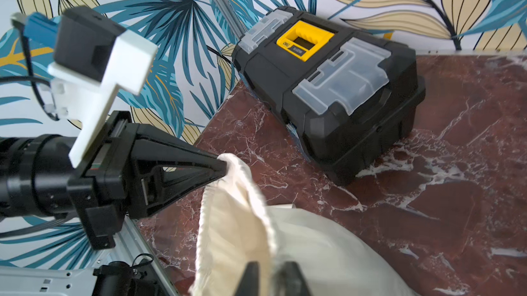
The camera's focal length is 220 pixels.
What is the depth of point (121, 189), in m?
0.14
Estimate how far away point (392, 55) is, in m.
0.30
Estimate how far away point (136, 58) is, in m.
0.13
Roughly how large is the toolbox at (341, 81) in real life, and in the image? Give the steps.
Real size: about 38.9 cm
Opposite edges: (280, 7), (393, 143)
Size in pixels = sqrt((393 - 280)^2 + (143 - 7)^2) = 177 px
